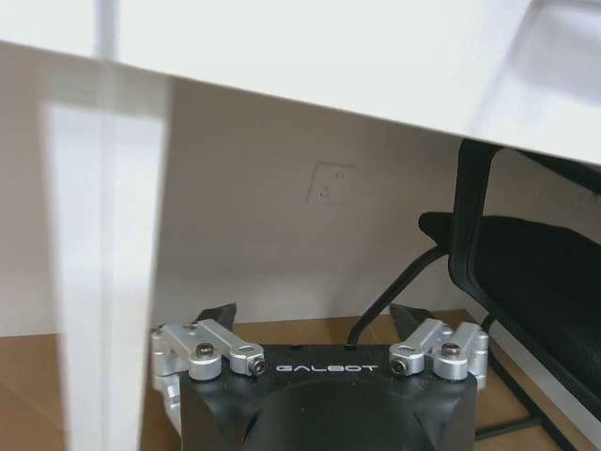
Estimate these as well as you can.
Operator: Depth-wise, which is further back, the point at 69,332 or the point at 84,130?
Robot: the point at 69,332
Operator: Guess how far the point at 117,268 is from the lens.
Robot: approx. 15.5cm
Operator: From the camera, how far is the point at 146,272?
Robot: approx. 16.1cm
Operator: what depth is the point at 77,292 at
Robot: approx. 15.5cm
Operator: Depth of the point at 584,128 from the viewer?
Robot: approx. 16.1cm
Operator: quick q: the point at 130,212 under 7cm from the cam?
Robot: no
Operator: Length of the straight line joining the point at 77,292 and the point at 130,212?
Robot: approx. 5.1cm
